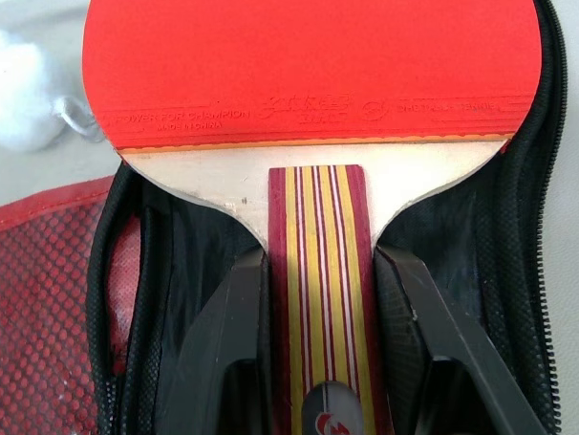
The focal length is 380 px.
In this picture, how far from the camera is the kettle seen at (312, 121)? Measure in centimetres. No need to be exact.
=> not found
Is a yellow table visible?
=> no
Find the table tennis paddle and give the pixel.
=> (309, 56)
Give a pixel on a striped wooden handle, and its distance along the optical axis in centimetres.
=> (318, 229), 9cm
